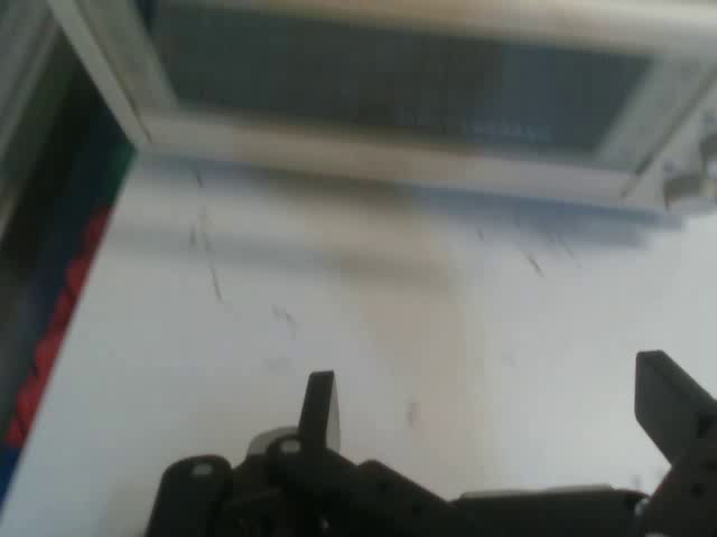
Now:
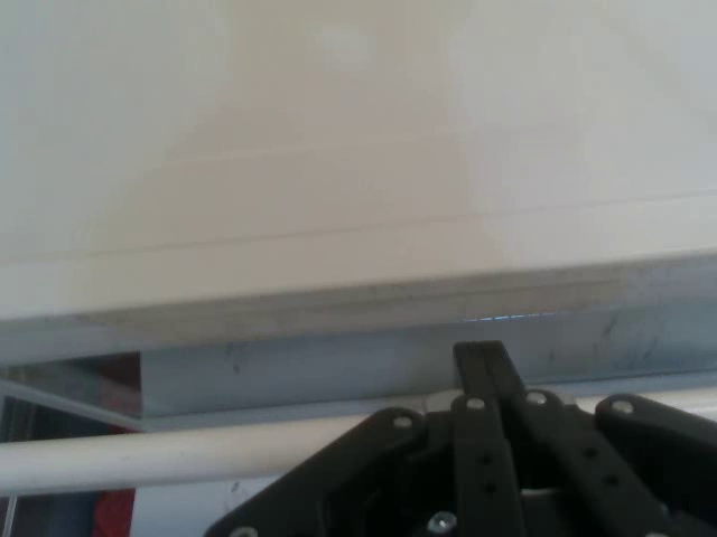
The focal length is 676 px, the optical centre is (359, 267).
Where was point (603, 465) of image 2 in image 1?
on the gripper
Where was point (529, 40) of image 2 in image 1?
out of view
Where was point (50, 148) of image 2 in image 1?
out of view
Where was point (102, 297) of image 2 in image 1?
out of view
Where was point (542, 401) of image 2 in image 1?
on the gripper
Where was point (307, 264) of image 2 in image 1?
out of view
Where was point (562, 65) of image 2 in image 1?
out of view
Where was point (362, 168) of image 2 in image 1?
out of view
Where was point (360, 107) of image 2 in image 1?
out of view
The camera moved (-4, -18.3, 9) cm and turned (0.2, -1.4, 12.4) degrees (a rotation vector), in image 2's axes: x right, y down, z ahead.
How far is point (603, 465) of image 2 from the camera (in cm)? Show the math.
In image 1: it moves with the camera, so can't triangulate
Estimated depth ≈ 10.7 cm
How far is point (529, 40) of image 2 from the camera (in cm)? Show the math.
In image 1: out of view, so can't triangulate
Estimated depth ≈ 25.6 cm
